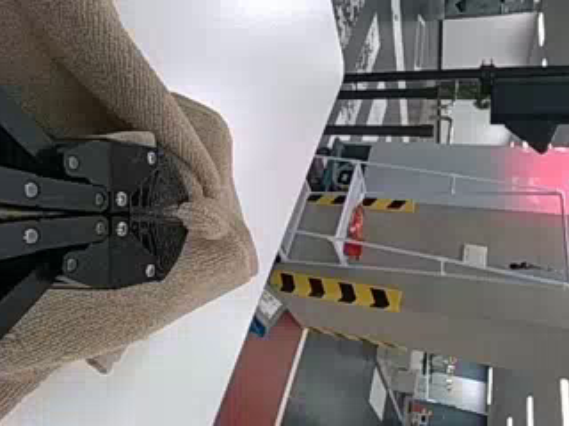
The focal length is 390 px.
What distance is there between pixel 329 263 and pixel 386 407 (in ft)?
23.653

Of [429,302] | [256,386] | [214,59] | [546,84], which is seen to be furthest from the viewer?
[256,386]

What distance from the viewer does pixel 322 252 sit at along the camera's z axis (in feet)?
7.706

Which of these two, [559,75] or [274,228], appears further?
[559,75]

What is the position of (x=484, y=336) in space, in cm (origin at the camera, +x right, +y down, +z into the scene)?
(110.6, 68.5, 203.8)

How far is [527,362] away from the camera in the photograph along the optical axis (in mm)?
2164

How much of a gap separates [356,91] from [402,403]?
10403 millimetres

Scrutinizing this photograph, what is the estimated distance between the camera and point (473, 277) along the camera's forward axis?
1.870 metres

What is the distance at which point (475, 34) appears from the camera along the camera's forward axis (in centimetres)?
890.9

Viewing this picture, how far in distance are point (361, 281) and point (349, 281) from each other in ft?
0.236

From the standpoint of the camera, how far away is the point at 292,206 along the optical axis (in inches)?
25.34

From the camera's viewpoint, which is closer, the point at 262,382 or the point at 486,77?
the point at 486,77

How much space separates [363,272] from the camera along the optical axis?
7.169 ft

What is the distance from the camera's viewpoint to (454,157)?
2532 millimetres

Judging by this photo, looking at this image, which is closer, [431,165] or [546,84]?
[546,84]

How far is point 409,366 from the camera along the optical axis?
268.34 inches

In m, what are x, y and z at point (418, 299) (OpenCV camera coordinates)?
(0.727, 0.467, 2.030)

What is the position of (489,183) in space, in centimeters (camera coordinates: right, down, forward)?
(126.9, -18.1, 227.5)

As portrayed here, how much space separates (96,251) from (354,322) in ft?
8.098

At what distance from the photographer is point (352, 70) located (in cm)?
353.2

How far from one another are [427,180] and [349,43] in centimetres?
164.7

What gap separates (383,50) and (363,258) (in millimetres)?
3316

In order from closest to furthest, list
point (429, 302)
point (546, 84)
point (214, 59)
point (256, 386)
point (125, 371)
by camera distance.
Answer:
point (125, 371), point (214, 59), point (546, 84), point (429, 302), point (256, 386)
